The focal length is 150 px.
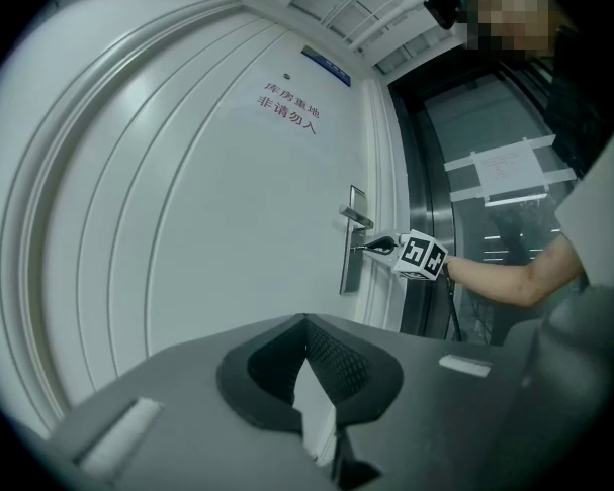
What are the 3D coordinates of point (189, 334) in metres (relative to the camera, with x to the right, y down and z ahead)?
(-0.219, 0.170, 0.221)

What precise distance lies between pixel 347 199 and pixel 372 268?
0.733ft

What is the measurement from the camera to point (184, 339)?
8.45 inches

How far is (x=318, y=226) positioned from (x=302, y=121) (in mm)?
308

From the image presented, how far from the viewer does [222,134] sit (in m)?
0.251

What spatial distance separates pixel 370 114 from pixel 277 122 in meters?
0.518

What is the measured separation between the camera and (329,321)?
0.094 meters

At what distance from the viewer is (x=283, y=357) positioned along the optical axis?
80 millimetres

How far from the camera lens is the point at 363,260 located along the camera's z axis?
1.476 feet

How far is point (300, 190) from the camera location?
13.89 inches

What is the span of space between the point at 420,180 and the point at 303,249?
676 mm

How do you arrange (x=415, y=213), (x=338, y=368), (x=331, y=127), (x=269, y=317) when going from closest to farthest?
1. (x=338, y=368)
2. (x=269, y=317)
3. (x=331, y=127)
4. (x=415, y=213)

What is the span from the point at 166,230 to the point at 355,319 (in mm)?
516

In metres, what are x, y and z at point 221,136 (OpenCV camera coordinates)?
(-0.180, -0.227, 0.250)

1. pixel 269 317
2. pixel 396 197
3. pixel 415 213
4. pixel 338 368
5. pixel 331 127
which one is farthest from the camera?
pixel 415 213

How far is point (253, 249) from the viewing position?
0.294 metres

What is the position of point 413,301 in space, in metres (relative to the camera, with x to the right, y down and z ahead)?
(0.438, 0.235, 0.540)

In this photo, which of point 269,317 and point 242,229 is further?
point 269,317

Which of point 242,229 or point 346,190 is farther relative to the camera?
point 346,190

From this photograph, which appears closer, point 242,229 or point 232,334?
point 232,334

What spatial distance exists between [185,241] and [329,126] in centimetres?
51.0

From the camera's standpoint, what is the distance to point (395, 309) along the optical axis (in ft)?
1.668

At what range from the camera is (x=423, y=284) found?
52.4 centimetres
